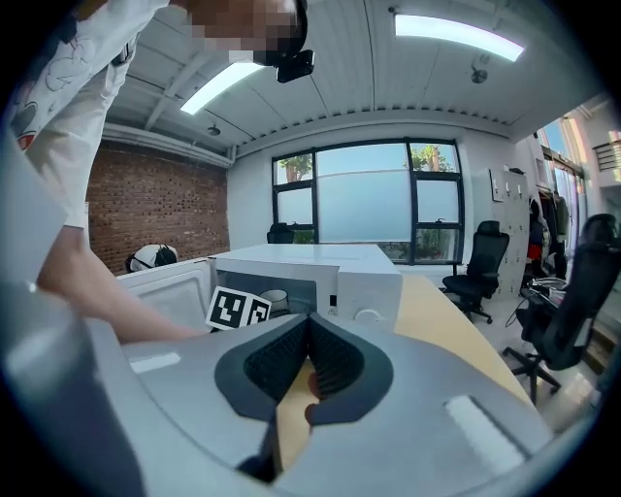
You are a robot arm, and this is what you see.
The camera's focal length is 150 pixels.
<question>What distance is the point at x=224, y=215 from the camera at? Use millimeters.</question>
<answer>2836 mm</answer>
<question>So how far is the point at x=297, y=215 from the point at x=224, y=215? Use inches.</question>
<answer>64.7 in</answer>
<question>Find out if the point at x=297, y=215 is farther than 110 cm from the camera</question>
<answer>Yes</answer>
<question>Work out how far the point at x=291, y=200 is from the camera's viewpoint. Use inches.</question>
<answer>99.3 in</answer>
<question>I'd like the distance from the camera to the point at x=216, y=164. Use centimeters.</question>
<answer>242.0 cm</answer>
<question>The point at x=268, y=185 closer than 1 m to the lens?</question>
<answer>No</answer>
